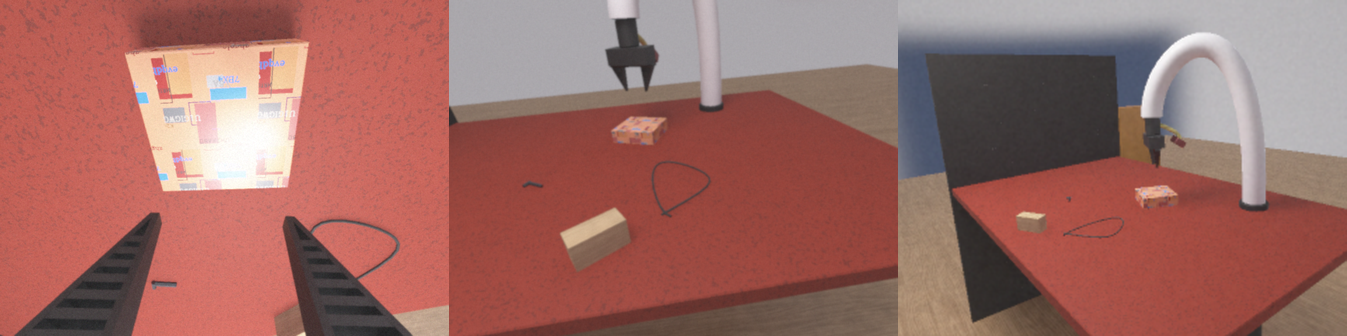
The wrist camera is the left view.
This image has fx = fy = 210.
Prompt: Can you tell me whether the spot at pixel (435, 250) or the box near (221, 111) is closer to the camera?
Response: box near (221, 111)

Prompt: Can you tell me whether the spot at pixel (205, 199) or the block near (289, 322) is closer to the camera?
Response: spot at pixel (205, 199)

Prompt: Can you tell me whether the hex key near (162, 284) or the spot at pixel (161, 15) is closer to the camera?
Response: spot at pixel (161, 15)

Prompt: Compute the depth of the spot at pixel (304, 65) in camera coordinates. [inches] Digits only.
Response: 5.7

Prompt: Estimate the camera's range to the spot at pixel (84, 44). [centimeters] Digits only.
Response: 17.1

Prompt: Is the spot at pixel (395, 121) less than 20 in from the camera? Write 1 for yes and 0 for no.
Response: 1

